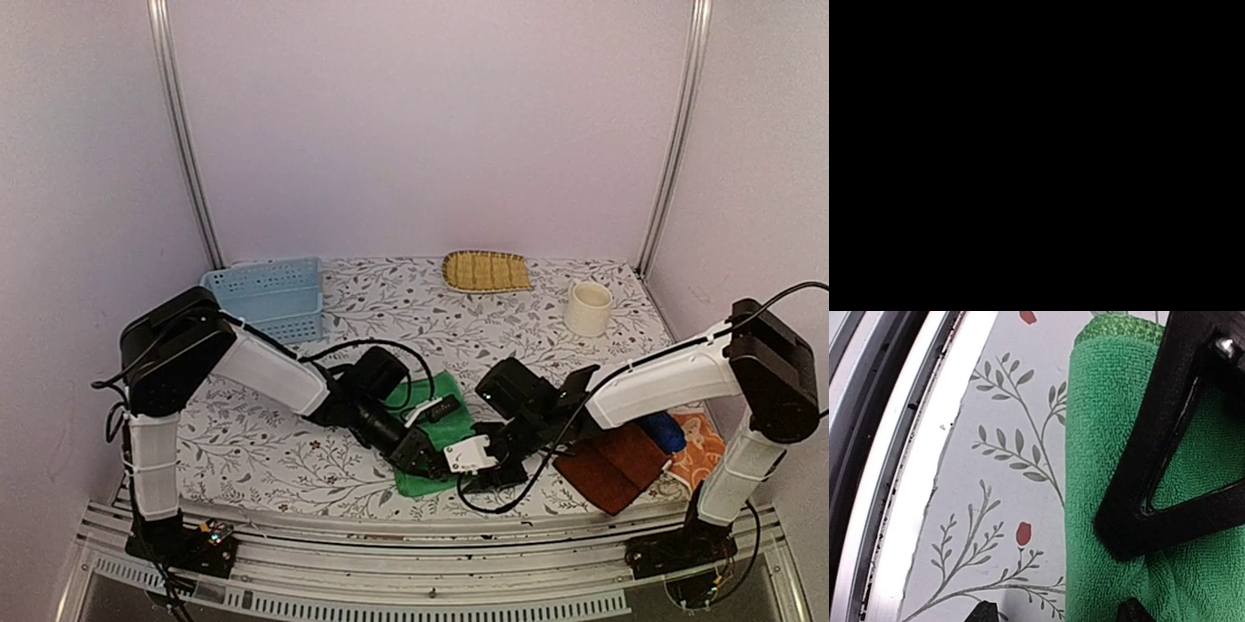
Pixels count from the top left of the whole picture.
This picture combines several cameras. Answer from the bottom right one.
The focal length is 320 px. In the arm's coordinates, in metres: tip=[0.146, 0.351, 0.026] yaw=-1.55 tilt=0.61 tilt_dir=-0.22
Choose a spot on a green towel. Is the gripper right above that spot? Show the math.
Green towel: at (1222, 584)
Spot straight below the gripper: (1049, 597)
Error right in the image ~ 0.057 m
Error up in the image ~ 0.004 m
Image right, in the arm's axes = (cos(yaw), sin(yaw)) = (cos(-1.55), sin(-1.55)) = (0.021, -1.000)
Image up, in the arm's axes = (-sin(yaw), cos(yaw)) = (1.000, 0.021)
Move = error right * image right + error up * image up = 0.057 * (0.021, -1.000) + 0.004 * (1.000, 0.021) = (0.005, -0.057) m
Goal = tip + move = (0.146, 0.351) + (0.005, -0.057) = (0.151, 0.294) m
Length of the move = sqrt(0.005**2 + (-0.057)**2) = 0.057 m
Lined up (within 0.02 m)? 0.057 >= 0.02, so no
